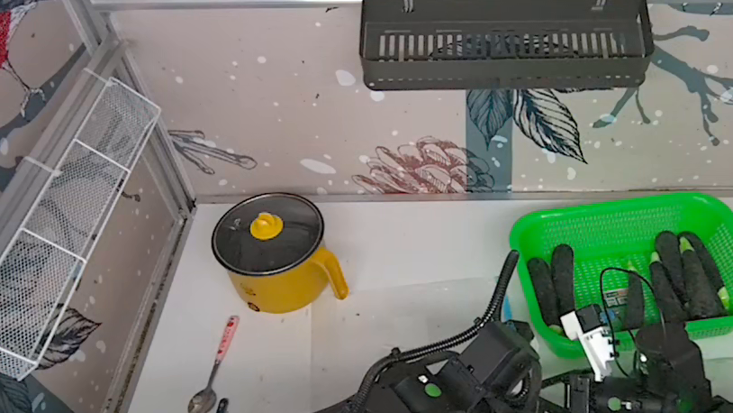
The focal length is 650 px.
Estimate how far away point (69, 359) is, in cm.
94.1
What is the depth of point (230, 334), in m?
1.041
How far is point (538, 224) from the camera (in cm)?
107.2
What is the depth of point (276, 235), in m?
1.008
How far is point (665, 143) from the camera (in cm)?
120.1
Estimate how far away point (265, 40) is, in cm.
103.8
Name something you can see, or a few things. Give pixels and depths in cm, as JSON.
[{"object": "black hanging wire shelf", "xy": [457, 42], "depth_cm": 108.3}, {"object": "white wire mesh basket", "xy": [26, 286], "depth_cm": 82.8}, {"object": "eggplant in basket", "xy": [708, 295], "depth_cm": 101.4}]
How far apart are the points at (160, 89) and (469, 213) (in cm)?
57.6
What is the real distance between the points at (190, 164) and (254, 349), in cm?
41.4
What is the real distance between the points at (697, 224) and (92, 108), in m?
0.935
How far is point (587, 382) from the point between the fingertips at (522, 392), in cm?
11.3
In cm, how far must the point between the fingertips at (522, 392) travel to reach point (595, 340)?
11.9
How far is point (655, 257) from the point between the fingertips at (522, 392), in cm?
39.9
